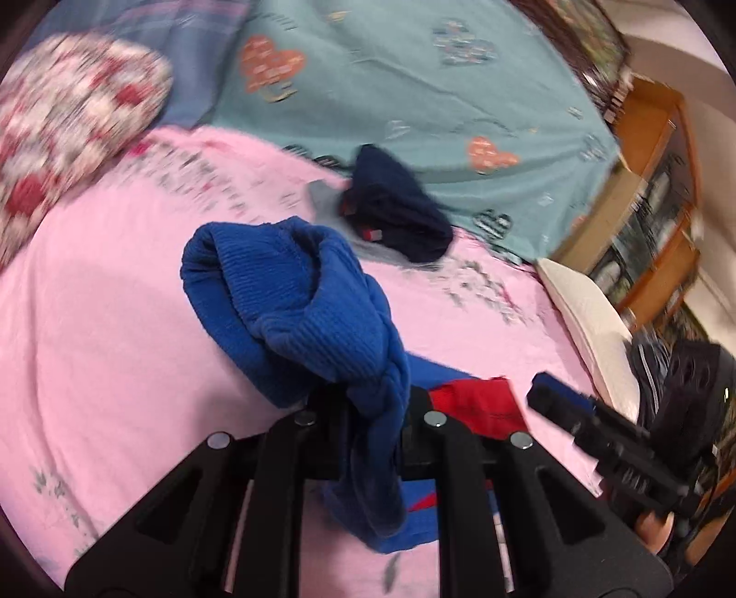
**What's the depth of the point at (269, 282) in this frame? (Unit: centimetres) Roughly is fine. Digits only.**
10

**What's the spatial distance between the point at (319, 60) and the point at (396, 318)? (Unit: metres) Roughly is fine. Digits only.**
0.55

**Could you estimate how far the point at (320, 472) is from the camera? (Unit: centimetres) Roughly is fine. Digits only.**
6

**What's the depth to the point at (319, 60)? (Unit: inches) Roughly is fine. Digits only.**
17

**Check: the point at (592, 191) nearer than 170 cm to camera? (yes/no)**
Yes

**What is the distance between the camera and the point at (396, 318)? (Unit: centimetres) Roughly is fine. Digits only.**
38

